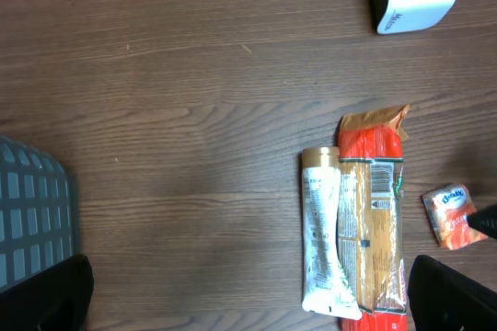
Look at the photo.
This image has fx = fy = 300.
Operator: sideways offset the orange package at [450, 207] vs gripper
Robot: It comes to 10.4 in right.
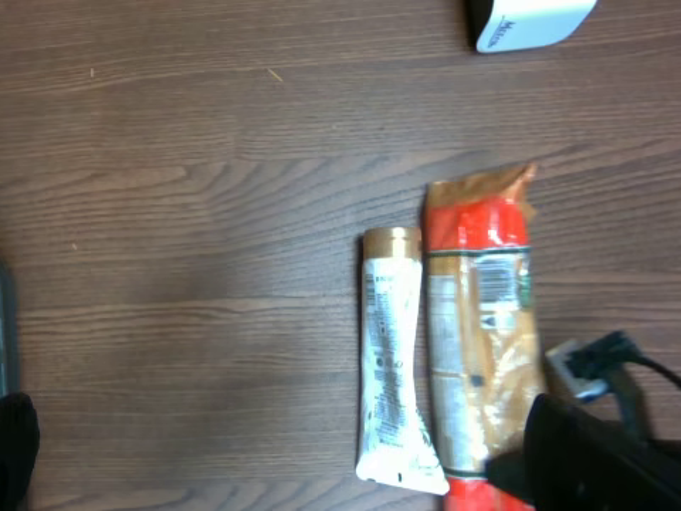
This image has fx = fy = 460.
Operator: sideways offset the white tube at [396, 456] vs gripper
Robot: It comes to 3.8 in right.
